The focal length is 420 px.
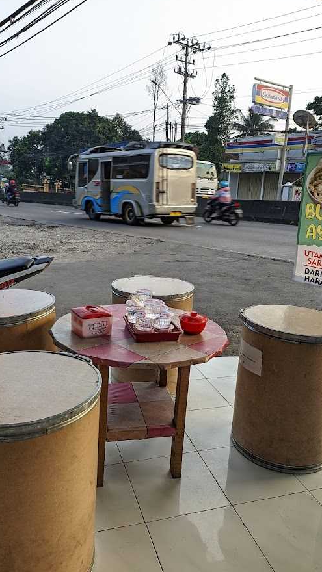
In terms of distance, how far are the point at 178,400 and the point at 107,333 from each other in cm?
56

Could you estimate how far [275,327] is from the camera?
2.41m

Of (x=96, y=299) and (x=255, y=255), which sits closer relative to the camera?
(x=96, y=299)

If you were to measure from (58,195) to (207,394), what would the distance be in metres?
29.5

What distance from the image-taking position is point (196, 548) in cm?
196

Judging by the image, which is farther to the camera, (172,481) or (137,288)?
(137,288)

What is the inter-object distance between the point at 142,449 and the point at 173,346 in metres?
0.90

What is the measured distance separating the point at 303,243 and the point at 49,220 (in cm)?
1639

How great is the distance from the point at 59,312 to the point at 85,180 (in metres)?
14.1

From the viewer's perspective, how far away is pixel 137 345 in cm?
225

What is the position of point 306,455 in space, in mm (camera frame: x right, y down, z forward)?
(858, 1002, 2495)

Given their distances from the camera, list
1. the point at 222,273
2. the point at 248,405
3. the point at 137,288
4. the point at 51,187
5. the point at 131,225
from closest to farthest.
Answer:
the point at 248,405, the point at 137,288, the point at 222,273, the point at 131,225, the point at 51,187

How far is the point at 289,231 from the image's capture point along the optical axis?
15.1m

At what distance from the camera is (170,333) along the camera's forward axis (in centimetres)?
229

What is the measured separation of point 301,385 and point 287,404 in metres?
0.14

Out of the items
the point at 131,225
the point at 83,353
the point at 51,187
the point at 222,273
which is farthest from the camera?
the point at 51,187

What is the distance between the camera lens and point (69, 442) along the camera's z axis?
57.4 inches

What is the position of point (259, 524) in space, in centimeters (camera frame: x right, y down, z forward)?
(50, 120, 213)

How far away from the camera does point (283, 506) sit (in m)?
2.26

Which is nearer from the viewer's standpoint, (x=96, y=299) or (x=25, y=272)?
(x=25, y=272)

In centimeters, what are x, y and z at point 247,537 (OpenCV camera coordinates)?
(42, 122, 204)

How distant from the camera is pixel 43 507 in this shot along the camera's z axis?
1.42 m

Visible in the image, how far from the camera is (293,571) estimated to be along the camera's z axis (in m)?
1.87
